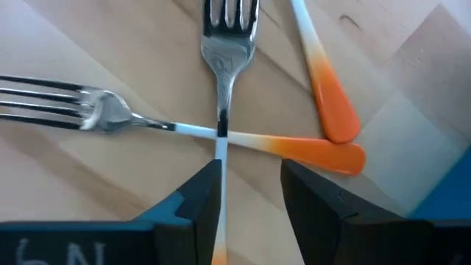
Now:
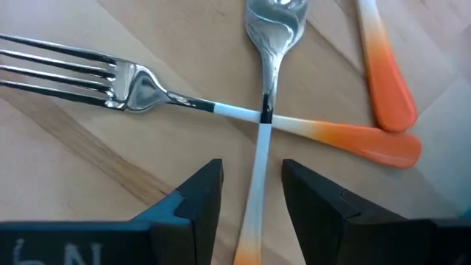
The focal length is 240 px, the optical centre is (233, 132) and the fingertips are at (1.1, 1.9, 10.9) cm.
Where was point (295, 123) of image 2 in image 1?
[250, 138]
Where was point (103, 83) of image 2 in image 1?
[76, 109]
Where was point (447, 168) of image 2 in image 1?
[390, 172]
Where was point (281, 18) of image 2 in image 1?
[233, 44]
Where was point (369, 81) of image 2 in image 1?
[317, 99]
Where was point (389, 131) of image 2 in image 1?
[337, 142]
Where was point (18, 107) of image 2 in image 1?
[3, 135]
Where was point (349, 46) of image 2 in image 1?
[295, 68]
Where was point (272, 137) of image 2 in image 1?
[229, 151]
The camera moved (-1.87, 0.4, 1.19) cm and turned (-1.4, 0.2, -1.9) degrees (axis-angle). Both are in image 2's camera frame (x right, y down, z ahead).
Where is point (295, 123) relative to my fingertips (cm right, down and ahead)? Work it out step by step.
Same point in image 1: (250, 138)
Lens distortion: small
With the camera's turn undone = (250, 138) rotated by (1.4, -0.2, 1.9) degrees = (249, 133)
Disparity in x = 249 − 295 = -46 px
Pixels from centre = 249 − 233 = 16 px
Depth = (focal length × move right − pixels from centre × move ahead) / disparity = (240 × (-1.87) − 16 × 1.19) / (-46) = (-448.8 − 19.04) / (-46) = -467.84 / (-46) = 10.2 cm
Right of the camera = (x − centre x) × depth / focal length = (295 − 233) × 10.2 / 240 = 2.6 cm
Down from the camera = (y − centre y) × depth / focal length = (123 − 132) × 10.2 / 240 = -0.4 cm
From the fingertips = (right, down, depth) − fingertips = (2.6, -0.4, 10.2) − (1.1, 1.9, 10.9) = (1.5, -2.3, -0.7) cm
Between the fingers? no
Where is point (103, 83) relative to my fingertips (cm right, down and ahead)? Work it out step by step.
Same point in image 1: (76, 109)
Lens distortion: small
With the camera's turn undone = (76, 109) rotated by (1.4, -0.2, 1.9) degrees = (75, 98)
Disparity in x = 75 − 103 = -28 px
Pixels from centre = 75 − 233 = -158 px
Depth = (focal length × move right − pixels from centre × move ahead) / disparity = (240 × (-1.87) − (-158) × 1.19) / (-28) = (-448.8 − (-188.02)) / (-28) = -260.78 / (-28) = 9.3 cm
Right of the camera = (x − centre x) × depth / focal length = (103 − 233) × 9.3 / 240 = -5.0 cm
Down from the camera = (y − centre y) × depth / focal length = (83 − 132) × 9.3 / 240 = -1.9 cm
From the fingertips = (right, down, depth) − fingertips = (-5.0, -1.9, 9.3) − (1.1, 1.9, 10.9) = (-6.1, -3.8, -1.6) cm
Between the fingers? no
